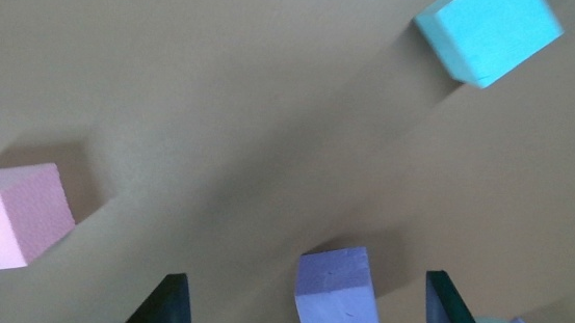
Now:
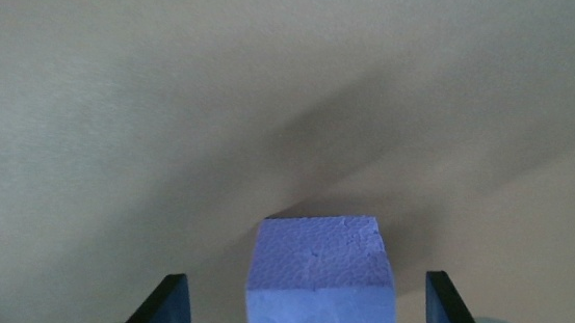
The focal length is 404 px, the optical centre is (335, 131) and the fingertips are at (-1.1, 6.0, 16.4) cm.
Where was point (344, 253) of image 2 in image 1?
[345, 271]
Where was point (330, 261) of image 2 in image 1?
[337, 276]
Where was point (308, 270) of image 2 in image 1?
[326, 282]
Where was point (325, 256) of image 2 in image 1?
[335, 273]
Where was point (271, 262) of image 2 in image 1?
[306, 280]
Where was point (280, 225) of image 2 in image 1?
[310, 258]
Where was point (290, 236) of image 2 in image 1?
[316, 264]
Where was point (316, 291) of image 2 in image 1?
[331, 293]
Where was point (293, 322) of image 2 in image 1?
[321, 310]
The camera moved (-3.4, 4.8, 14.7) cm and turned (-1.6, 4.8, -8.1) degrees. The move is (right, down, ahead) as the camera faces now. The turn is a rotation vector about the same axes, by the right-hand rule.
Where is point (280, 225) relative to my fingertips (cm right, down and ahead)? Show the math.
In image 1: (310, 258)
Lens distortion: small, but there's too little parallax to triangulate reliably
Depth ~ 19.9 cm
Right of the camera = (x - centre x) * depth / focal length = (280 - 335) * 19.9 / 404 = -2.7 cm
Down from the camera = (y - centre y) * depth / focal length = (225 - 131) * 19.9 / 404 = 4.6 cm
Offset = (right, down, depth) - fingertips = (-2.7, 4.6, 19.9) - (-1.1, 6.0, 16.4) = (-1.6, -1.4, 3.5) cm
Between the fingers? no
